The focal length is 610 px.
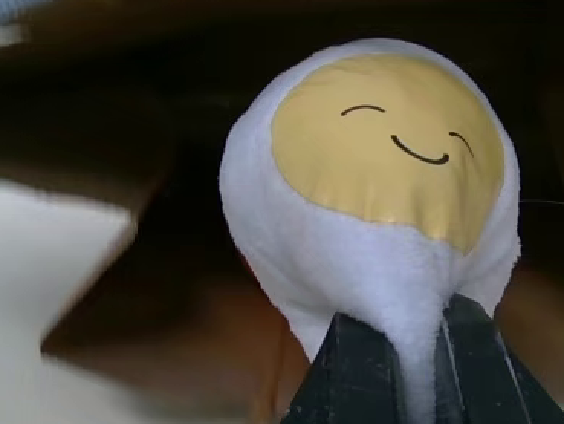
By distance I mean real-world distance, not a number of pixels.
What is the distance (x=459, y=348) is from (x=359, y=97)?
0.05 m

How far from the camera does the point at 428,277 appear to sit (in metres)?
0.08

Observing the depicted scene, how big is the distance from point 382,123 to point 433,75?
0.80 inches

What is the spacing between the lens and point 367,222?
0.08 metres

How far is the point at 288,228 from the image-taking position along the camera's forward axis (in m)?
0.10

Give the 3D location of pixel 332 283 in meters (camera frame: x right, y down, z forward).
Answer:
(0.007, 0.010, 0.084)

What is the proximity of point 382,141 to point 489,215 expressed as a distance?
0.074 feet

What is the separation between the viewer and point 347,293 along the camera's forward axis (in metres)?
0.08

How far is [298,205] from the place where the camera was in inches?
3.68

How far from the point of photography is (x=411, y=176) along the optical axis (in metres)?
0.09

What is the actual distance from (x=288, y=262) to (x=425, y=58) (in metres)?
0.05

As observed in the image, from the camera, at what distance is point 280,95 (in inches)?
4.35

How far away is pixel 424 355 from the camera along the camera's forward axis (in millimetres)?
72

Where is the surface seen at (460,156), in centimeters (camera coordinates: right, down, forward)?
(2.9, -0.9, 9.6)

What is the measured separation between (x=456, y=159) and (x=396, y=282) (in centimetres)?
2.8

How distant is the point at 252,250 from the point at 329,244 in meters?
0.03

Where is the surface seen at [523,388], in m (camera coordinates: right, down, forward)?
(0.027, 0.020, 0.064)

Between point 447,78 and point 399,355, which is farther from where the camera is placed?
point 447,78

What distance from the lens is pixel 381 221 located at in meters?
0.08

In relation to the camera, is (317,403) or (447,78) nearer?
(317,403)
